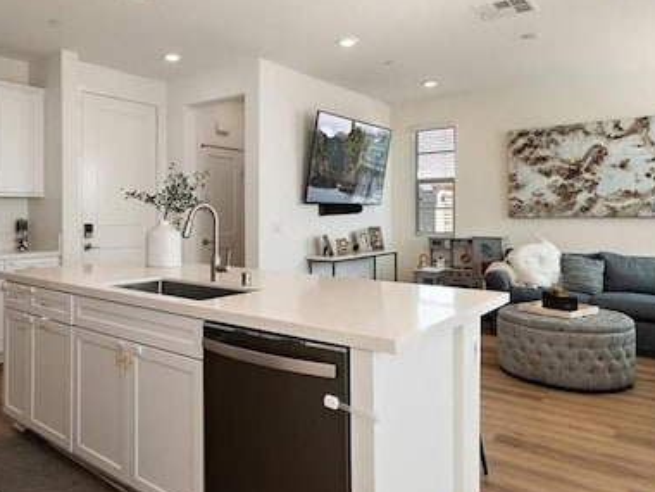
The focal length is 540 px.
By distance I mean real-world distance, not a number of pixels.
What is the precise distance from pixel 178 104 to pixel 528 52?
3.37 metres

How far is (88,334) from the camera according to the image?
2.35 meters

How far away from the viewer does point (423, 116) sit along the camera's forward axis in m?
7.00

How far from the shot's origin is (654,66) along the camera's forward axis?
5.70 metres

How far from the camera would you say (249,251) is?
501 centimetres

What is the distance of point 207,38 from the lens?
4.29m

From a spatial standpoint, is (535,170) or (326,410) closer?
(326,410)

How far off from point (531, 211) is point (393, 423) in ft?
17.0

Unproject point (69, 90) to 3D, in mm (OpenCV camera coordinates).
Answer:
(-2283, -1373, 4574)

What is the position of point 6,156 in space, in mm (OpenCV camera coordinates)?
(-2798, -781, 4430)

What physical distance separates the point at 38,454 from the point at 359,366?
212 cm

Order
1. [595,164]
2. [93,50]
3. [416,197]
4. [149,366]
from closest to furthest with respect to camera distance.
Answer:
[149,366], [93,50], [595,164], [416,197]

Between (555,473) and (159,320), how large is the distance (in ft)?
6.67

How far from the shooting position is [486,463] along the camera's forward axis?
2.78 metres

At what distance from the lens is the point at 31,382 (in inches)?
107

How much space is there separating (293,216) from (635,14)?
3.13m

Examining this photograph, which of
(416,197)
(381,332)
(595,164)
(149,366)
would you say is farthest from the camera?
(416,197)

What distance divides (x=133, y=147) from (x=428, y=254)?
3.77 metres

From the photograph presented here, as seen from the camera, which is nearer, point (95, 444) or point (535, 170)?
point (95, 444)

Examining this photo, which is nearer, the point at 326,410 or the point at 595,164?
the point at 326,410

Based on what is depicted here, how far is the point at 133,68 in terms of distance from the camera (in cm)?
505

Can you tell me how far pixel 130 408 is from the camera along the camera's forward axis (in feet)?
7.08

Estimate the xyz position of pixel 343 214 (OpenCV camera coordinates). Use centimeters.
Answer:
(16, -35, 626)
